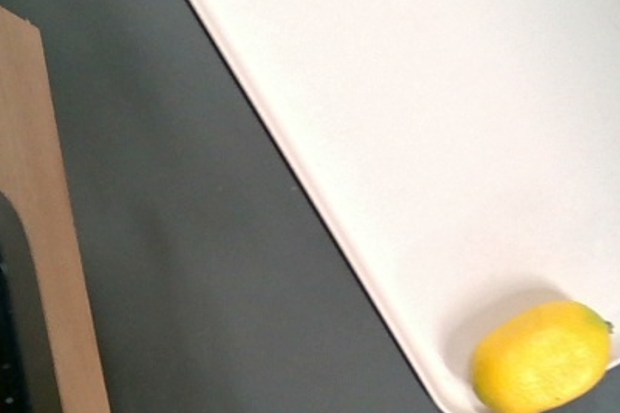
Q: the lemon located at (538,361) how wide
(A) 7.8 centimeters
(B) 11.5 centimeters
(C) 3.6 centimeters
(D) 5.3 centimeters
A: (D) 5.3 centimeters
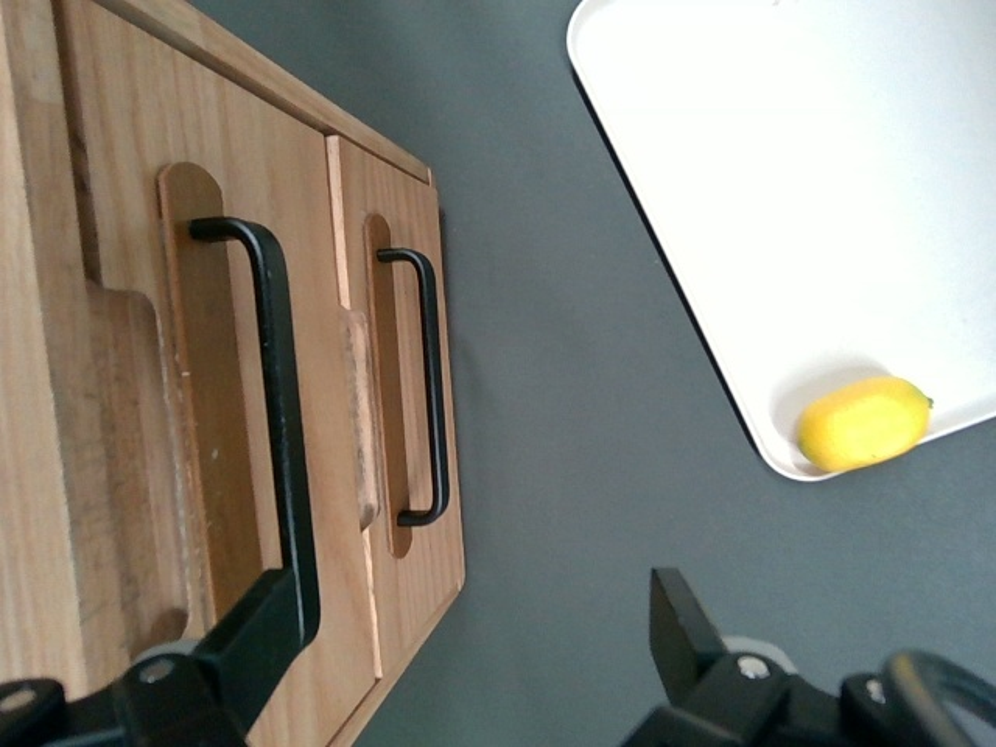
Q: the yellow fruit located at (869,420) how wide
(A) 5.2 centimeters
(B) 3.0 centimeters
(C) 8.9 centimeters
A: (A) 5.2 centimeters
